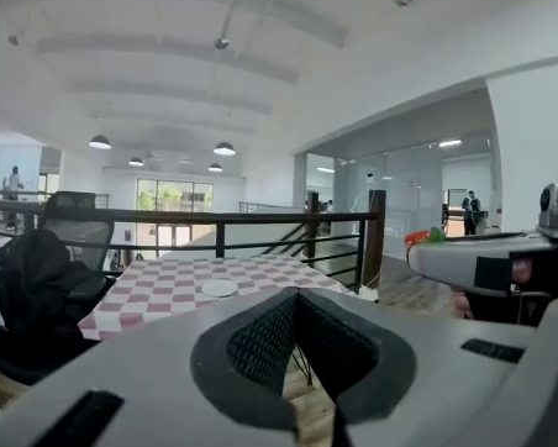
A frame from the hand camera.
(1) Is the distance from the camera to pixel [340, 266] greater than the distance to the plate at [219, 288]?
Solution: Yes
